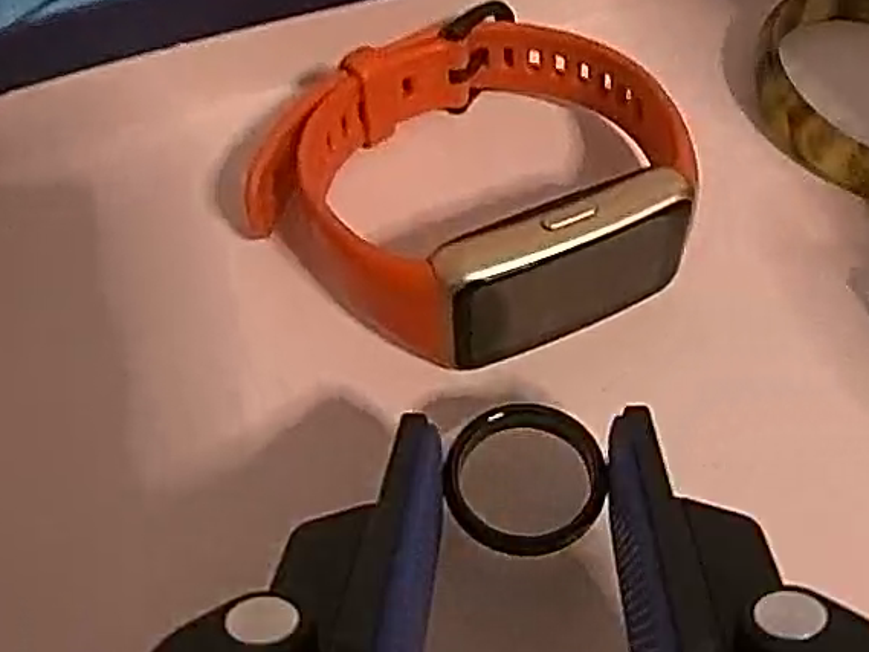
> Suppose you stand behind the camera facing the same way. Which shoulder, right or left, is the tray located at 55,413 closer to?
Left.
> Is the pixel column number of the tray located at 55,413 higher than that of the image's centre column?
No.
